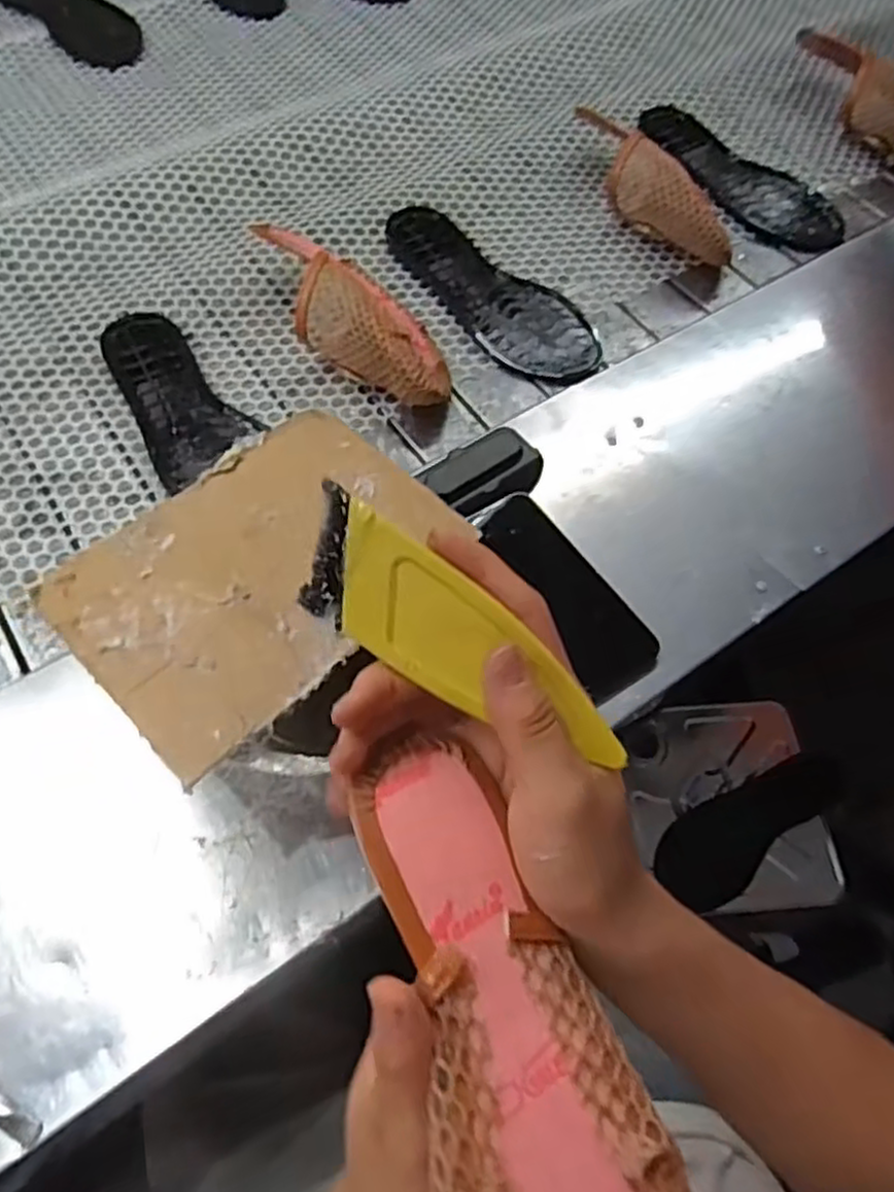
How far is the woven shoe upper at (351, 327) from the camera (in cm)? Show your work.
Edge pixels: (250, 230), (450, 399)
Actual size ~ 22.0 cm
Size in pixels = sqrt((450 - 250)**2 + (399 - 230)**2) = 262 px
Focal length ~ 760 px
Depth = focal length * actual size / size in pixels = 760 * 22.0 / 262 = 63.8 cm
